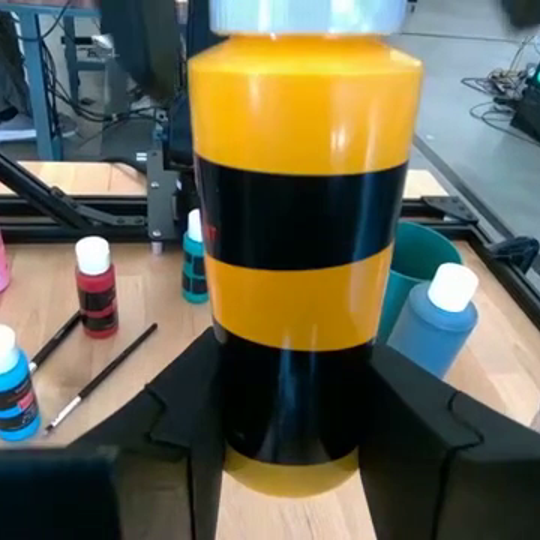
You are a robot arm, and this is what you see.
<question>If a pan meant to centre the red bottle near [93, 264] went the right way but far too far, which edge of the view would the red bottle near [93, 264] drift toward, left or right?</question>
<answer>Right.</answer>
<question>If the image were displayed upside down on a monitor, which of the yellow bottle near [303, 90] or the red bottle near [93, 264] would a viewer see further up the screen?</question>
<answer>The red bottle.</answer>
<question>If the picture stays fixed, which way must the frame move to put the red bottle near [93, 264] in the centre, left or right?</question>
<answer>Left.</answer>
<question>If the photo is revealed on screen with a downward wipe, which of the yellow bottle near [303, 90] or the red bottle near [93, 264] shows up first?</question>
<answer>The yellow bottle.</answer>
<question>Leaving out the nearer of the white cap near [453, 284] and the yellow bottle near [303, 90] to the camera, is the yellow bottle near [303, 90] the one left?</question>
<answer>No.</answer>
